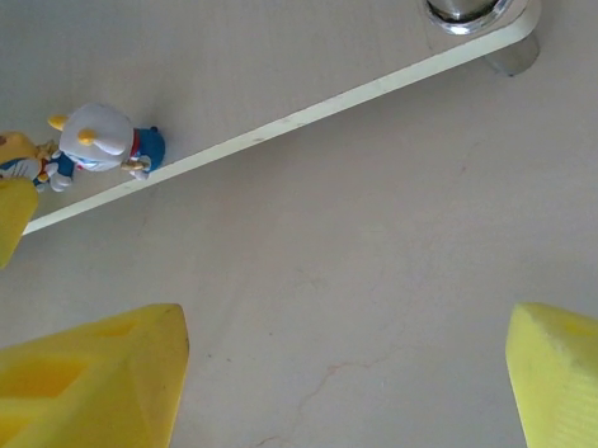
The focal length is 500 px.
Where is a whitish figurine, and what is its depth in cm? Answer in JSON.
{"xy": [102, 140], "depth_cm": 19.7}
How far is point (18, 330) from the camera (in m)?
0.391
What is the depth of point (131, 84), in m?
0.252
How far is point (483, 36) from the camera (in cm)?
16.0
